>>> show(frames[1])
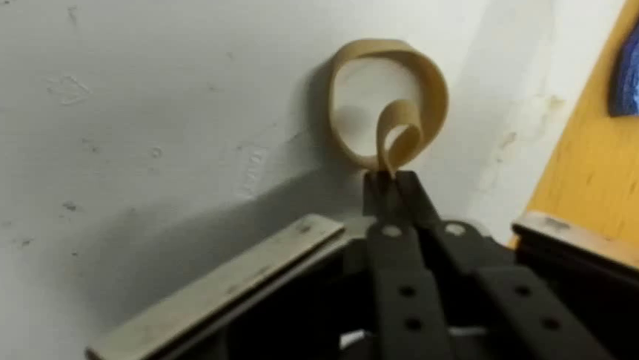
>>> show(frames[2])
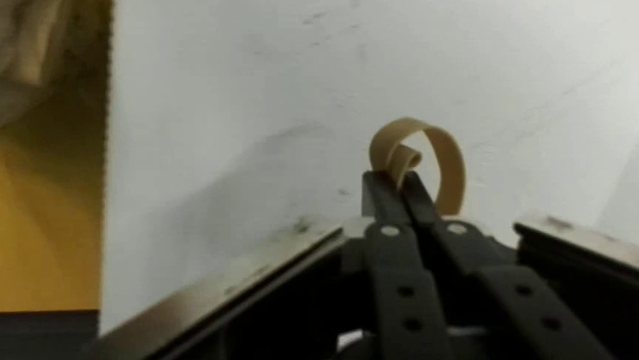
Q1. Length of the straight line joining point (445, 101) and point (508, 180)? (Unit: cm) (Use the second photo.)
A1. 5.0cm or so.

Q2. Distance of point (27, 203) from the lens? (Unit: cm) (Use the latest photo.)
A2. 44.2cm, roughly.

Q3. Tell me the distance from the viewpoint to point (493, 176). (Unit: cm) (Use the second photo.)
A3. It's 25.1cm away.

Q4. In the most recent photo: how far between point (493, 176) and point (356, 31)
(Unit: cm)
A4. I'd say 9.2cm.

